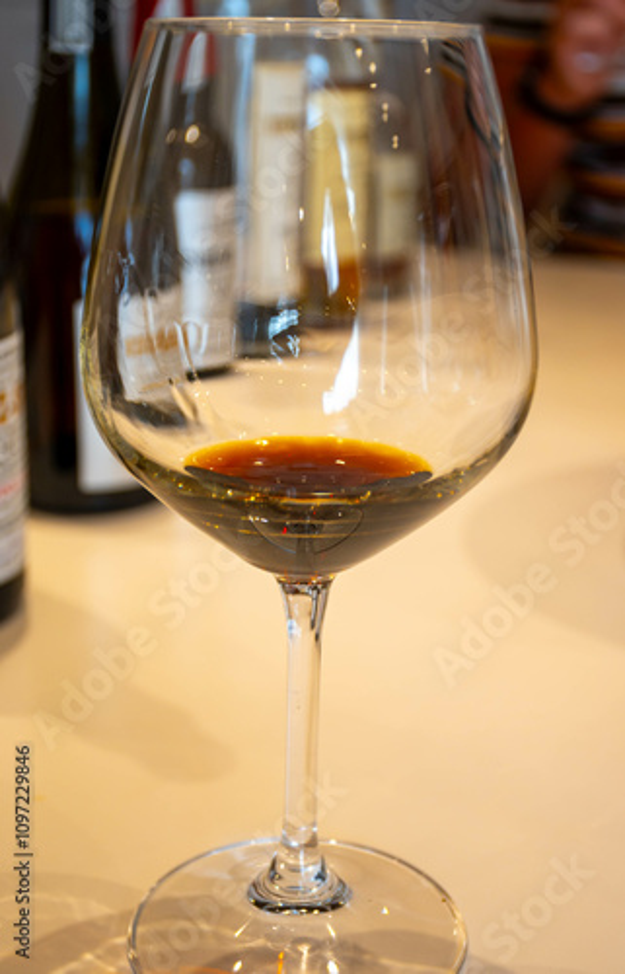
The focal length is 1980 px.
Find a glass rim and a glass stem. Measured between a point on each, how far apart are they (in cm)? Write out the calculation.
Glass rim: pixel (318, 26), depth ≈ 44.2 cm
Glass stem: pixel (300, 793), depth ≈ 48.6 cm
Gap in the image plane ≈ 17.8 cm
Depth gap = 48.6 − 44.2 = 4.4 cm
Straight-line distance = √(gap in the image plane² + depth gap²) = √(17.8² + 4.4²) = 18.3 cm
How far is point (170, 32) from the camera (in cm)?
45.3
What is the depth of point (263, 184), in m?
0.47
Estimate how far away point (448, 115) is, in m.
0.46
